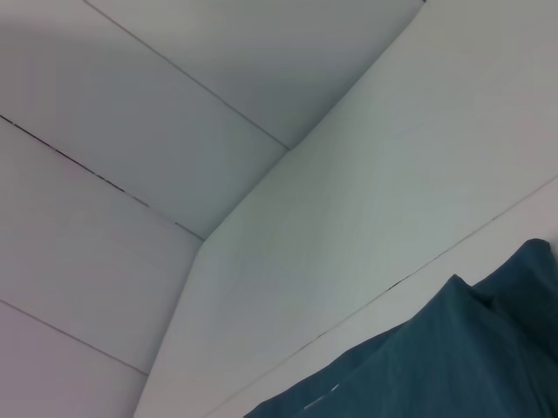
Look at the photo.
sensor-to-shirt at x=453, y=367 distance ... 35.5 centimeters
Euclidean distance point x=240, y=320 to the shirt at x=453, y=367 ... 47.2 centimeters
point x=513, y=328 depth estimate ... 33.4 centimeters
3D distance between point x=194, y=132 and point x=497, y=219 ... 79.2 centimeters
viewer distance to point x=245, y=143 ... 111.5 centimeters
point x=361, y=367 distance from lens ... 45.1 centimeters
